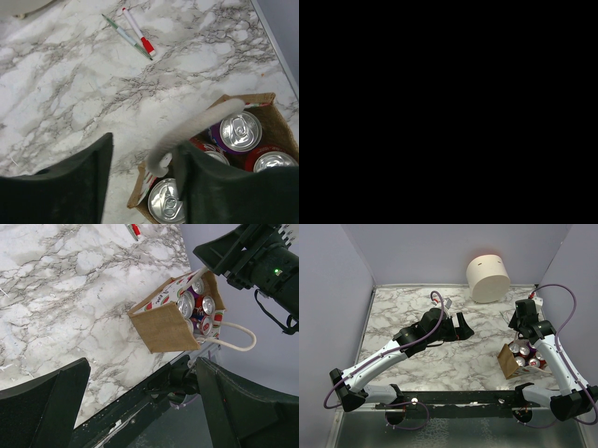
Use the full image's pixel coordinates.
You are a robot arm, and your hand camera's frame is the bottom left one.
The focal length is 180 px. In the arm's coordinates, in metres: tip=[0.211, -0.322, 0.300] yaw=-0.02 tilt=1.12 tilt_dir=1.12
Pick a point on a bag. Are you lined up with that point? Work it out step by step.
Bag: pixel (166, 329)
Where the gripper would land if lowered vertically: (54, 357)
Gap right in the image ≈ 0.219 m
Gap up in the image ≈ 0.064 m
Image right, in the arm's axes = (cos(yaw), sin(yaw)) = (cos(-0.02), sin(-0.02)) = (1.000, -0.020)
Image up, in the arm's axes = (-sin(yaw), cos(yaw)) = (0.020, 1.000)
Move = gap right · image right + gap up · image up = 0.219 · (1.000, -0.020) + 0.064 · (0.020, 1.000) = (0.220, 0.060) m
Goal = tip + move = (0.211, -0.322) + (0.220, 0.060) = (0.431, -0.262) m
Distance to move = √(0.220² + 0.060²) = 0.228 m
Lined up (within 0.02 m)? 0.228 ≥ 0.02, so no
